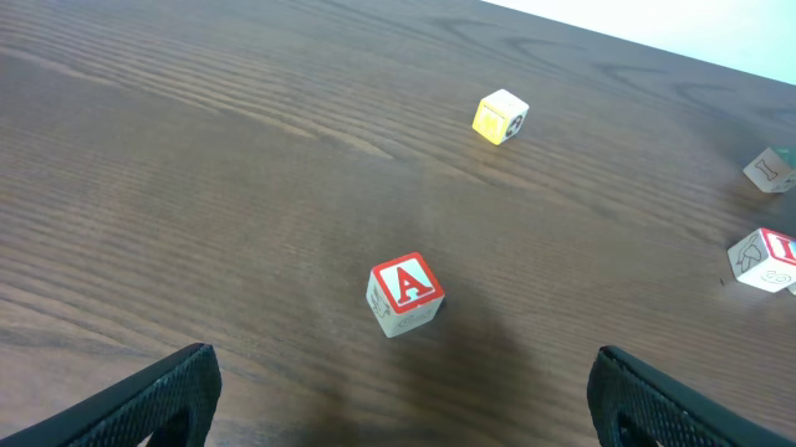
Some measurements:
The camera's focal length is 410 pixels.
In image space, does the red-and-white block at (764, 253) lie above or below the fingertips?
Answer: above
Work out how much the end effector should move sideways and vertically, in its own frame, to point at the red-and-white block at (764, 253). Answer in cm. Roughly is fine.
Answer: right by 25 centimeters / down by 7 centimeters
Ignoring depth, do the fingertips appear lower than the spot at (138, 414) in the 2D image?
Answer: no
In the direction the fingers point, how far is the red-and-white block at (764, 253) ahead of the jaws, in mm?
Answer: about 170 millimeters
